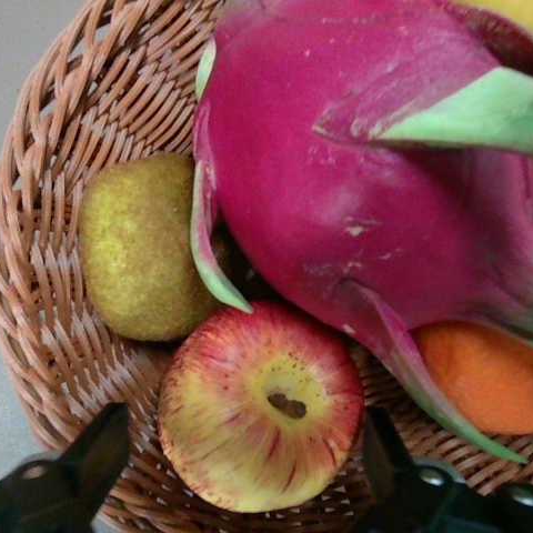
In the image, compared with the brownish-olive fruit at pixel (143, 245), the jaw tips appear lower.
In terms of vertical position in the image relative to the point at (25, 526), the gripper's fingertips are further up.
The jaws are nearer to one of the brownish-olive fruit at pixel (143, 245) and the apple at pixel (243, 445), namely the apple.
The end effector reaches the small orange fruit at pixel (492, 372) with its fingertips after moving 0.083 metres to the right, 0.030 metres up and 0.019 metres back.
